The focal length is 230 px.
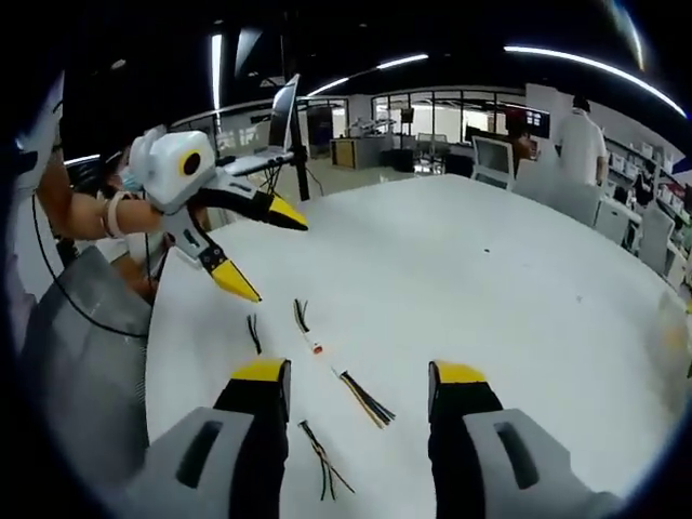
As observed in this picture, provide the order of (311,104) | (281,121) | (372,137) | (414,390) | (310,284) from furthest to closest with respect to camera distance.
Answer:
(311,104) > (372,137) > (281,121) > (310,284) > (414,390)

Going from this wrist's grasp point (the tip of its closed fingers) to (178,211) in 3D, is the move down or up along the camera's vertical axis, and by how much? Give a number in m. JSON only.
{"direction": "up", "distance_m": 0.107}

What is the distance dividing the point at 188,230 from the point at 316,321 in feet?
0.589

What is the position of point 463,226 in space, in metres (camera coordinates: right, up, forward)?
(0.251, 0.084, 0.477)

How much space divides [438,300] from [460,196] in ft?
1.751

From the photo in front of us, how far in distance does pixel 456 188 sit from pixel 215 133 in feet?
19.439

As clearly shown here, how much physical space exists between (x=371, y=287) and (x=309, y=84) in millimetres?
6376

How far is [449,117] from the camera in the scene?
15.005 ft

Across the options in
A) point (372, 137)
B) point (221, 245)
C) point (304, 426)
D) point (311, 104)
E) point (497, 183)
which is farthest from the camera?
point (311, 104)

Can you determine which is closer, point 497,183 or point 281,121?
point 281,121

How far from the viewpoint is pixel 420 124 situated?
5.072 m

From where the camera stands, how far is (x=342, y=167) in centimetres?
489.4

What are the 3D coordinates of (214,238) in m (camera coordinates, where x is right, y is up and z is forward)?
(-0.352, 0.063, 0.499)

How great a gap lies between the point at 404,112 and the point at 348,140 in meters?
1.352

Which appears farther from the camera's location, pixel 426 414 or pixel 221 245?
pixel 221 245

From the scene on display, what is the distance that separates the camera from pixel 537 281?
0.296 metres

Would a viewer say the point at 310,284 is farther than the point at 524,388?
Yes

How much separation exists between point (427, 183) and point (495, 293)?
0.644 m

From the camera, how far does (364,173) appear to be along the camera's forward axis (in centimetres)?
437.6

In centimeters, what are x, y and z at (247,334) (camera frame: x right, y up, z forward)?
(-13.2, -8.8, 25.1)

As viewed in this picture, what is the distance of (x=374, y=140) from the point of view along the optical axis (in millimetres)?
4568

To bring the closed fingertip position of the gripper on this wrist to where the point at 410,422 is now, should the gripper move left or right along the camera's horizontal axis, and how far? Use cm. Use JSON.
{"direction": "right", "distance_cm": 3.8}

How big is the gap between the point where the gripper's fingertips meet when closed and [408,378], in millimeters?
99

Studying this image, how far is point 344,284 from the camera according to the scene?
32.7cm

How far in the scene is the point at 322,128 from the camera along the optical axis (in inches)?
196.54

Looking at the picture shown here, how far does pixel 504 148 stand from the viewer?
143.3 centimetres

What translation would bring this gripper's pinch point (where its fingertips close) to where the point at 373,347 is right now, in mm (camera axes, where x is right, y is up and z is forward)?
(10, -35, 105)
